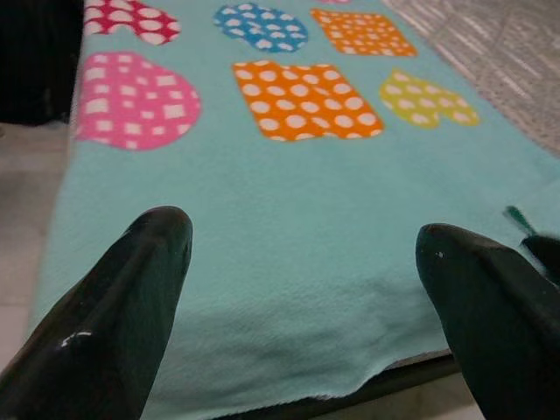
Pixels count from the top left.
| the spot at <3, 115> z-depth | 82.5 centimetres |
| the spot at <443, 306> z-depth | 8.8 centimetres |
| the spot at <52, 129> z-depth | 84.6 centimetres |
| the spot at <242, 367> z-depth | 22.4 centimetres |
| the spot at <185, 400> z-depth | 22.6 centimetres |
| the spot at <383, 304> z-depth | 24.4 centimetres |
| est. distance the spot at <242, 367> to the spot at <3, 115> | 92.6 centimetres |
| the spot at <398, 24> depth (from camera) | 58.7 centimetres |
